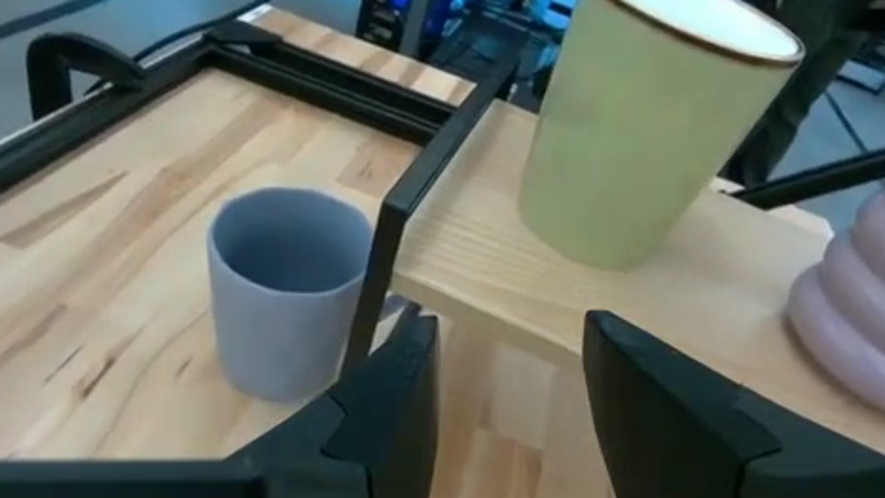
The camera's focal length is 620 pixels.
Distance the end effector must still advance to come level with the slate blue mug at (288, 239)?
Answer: Around 24.5 cm
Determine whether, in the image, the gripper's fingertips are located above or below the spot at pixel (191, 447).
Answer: Above
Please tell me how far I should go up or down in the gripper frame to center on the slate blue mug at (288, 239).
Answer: 7.2 cm down
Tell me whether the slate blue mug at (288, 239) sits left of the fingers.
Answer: Yes
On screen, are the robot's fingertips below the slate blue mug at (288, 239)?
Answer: Yes
